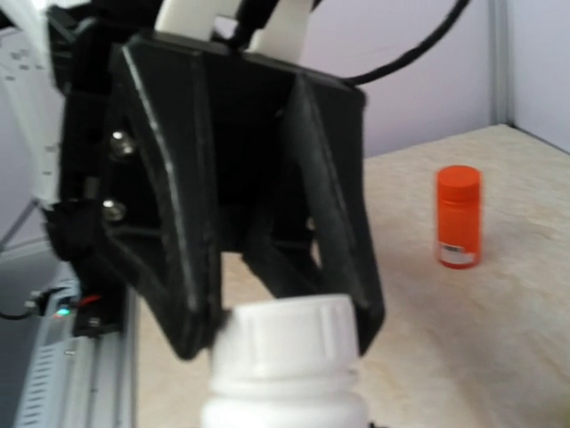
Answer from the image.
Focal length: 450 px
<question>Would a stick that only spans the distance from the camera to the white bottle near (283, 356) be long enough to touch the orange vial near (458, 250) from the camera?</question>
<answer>no</answer>
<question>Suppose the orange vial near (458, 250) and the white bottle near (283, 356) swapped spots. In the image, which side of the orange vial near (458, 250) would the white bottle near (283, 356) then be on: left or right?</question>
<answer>right</answer>
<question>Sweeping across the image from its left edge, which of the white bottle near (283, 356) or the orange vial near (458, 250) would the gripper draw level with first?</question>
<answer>the white bottle</answer>
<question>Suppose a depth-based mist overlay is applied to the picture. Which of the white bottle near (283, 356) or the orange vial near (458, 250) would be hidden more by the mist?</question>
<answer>the orange vial</answer>
